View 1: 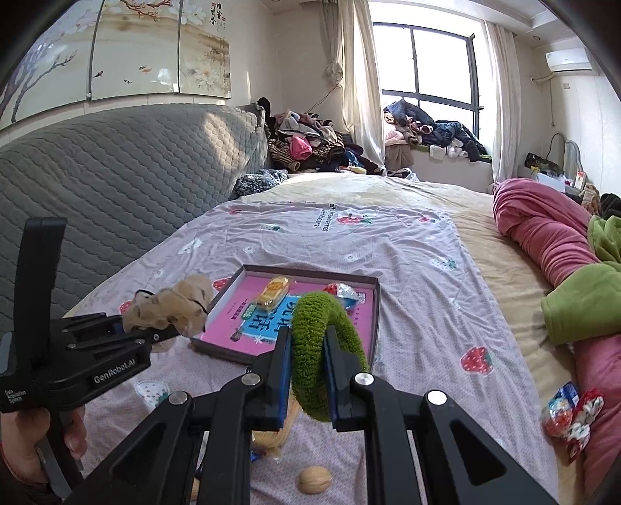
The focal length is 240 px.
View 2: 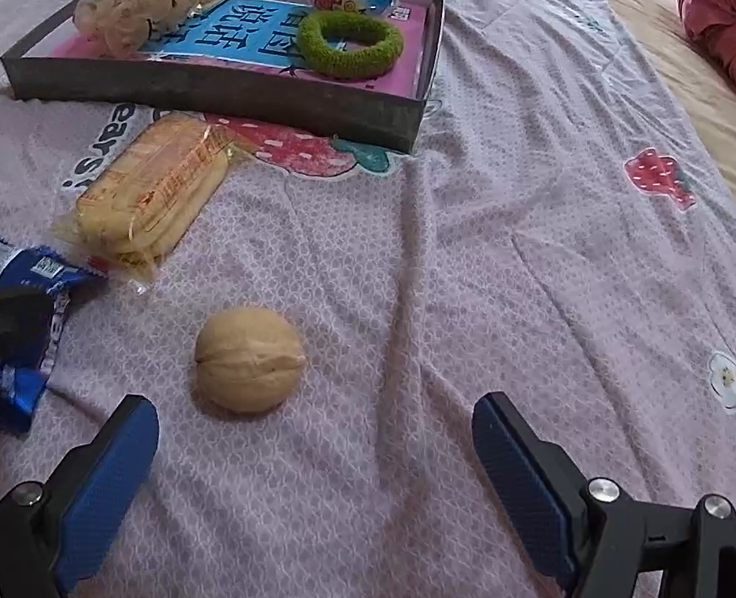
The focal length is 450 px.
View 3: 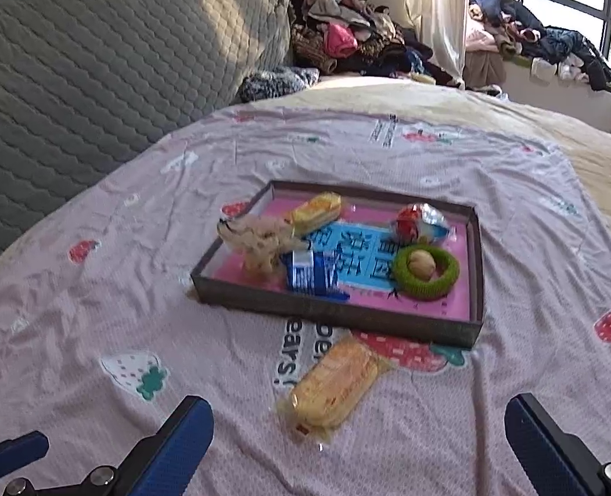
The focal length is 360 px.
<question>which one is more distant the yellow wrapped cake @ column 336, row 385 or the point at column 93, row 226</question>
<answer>I think the point at column 93, row 226.</answer>
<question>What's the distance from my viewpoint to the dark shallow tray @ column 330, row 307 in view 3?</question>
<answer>The depth is 33.4 centimeters.</answer>
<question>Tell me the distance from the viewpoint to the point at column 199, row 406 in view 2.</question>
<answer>I'd say 13.6 centimeters.</answer>
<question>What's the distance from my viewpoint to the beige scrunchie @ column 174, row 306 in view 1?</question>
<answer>Looks like 14.6 centimeters.</answer>
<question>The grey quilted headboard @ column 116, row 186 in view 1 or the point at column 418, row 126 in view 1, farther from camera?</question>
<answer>The point at column 418, row 126 in view 1 is the farther one.</answer>
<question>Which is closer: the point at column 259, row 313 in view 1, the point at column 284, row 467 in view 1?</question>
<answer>The closer one is the point at column 284, row 467 in view 1.</answer>
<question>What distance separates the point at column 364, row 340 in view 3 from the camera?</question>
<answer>32.4 centimeters.</answer>
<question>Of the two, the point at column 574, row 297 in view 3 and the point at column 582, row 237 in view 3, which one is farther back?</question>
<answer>The point at column 582, row 237 in view 3 lies farther out.</answer>
